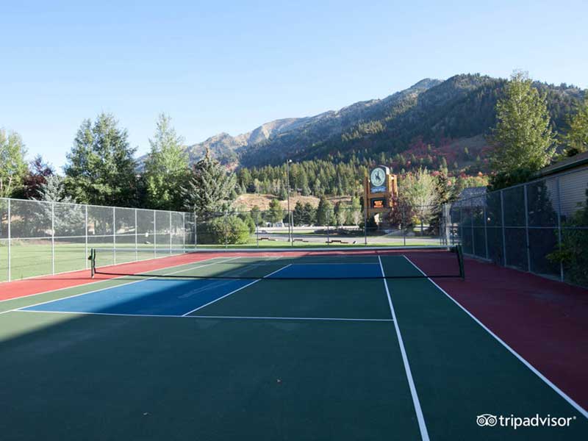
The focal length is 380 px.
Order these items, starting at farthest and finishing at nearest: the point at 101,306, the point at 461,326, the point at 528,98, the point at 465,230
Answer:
the point at 528,98 → the point at 465,230 → the point at 101,306 → the point at 461,326

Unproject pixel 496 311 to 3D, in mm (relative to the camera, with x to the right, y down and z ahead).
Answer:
(4405, 1975, 8195)

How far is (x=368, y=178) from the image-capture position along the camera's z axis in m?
54.2

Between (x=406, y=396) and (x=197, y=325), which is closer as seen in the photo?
(x=406, y=396)

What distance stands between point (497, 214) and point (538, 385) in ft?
42.1

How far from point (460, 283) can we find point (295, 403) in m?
9.40

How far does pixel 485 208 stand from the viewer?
56.6 feet

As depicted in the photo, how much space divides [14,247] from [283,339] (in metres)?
39.2

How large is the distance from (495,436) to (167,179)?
44.0 metres

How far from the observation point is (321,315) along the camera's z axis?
8102 millimetres

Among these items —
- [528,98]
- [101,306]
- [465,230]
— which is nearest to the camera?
[101,306]

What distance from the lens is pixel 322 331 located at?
6.89m

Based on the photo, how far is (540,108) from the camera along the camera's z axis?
26484 millimetres

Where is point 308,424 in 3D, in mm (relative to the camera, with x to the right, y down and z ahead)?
(139, 1979, 3656)

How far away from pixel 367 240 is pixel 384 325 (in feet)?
97.2

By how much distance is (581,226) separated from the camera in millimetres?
9445

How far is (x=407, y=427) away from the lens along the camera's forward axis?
356cm

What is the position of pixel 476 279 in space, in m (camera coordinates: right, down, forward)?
(6.07, 1.97, 12.52)

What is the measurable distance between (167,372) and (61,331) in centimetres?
356

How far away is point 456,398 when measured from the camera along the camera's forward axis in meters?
4.14

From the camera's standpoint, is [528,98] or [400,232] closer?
[528,98]

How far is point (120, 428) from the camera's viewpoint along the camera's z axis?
12.0ft

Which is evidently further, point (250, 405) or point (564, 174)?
point (564, 174)
